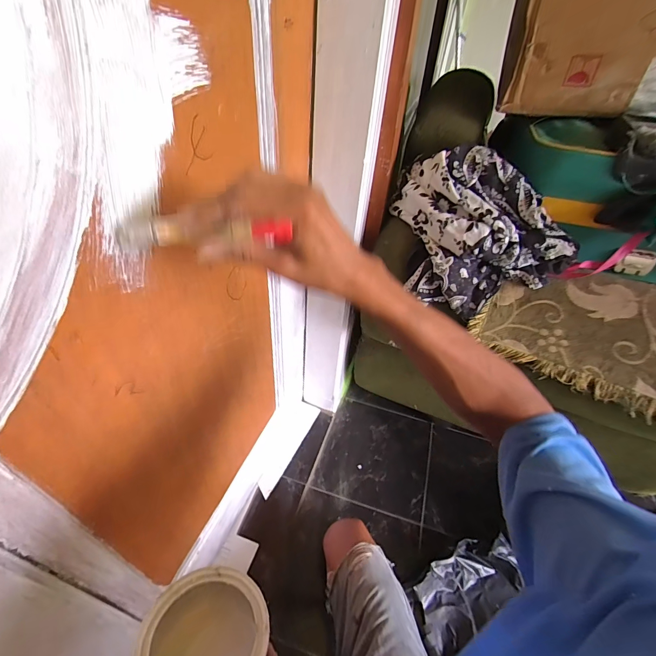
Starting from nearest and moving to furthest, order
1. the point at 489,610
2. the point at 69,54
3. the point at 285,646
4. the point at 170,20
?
the point at 69,54 → the point at 170,20 → the point at 285,646 → the point at 489,610

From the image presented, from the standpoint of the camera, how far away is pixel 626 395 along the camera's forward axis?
0.549 metres

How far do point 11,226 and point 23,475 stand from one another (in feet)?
0.674

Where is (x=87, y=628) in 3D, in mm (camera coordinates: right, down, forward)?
(-289, 361, 426)

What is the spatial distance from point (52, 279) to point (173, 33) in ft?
0.739

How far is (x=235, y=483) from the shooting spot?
0.884m

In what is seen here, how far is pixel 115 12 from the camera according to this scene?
24.9 centimetres

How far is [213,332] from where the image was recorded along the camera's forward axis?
1.610 feet

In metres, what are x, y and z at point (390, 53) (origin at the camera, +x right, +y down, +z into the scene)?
(0.090, -0.394, 0.508)

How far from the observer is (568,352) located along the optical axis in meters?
0.569

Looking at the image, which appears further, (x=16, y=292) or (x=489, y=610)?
(x=489, y=610)

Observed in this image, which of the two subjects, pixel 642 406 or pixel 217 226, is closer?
pixel 217 226

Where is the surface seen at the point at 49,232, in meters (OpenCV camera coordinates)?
(-0.205, -0.070, 0.260)

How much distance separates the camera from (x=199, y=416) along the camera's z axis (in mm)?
528

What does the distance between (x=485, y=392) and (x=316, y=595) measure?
2.262ft

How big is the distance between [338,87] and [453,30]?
55.34 inches

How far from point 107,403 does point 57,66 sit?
278mm

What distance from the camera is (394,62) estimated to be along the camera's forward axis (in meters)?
0.519

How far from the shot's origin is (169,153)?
0.329 meters

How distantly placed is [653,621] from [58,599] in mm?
500

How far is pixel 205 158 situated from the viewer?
0.377 meters

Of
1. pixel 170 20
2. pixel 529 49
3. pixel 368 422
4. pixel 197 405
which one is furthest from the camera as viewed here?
pixel 368 422
